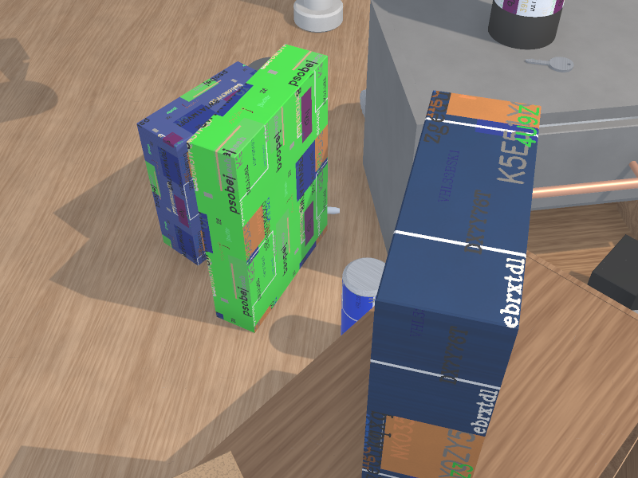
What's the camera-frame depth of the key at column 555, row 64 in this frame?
31.4 in
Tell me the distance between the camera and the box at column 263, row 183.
29.9 in
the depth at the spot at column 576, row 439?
18.6 in
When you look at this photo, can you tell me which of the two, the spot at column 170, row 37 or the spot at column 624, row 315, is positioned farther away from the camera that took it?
The spot at column 170, row 37
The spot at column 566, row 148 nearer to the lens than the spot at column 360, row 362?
No
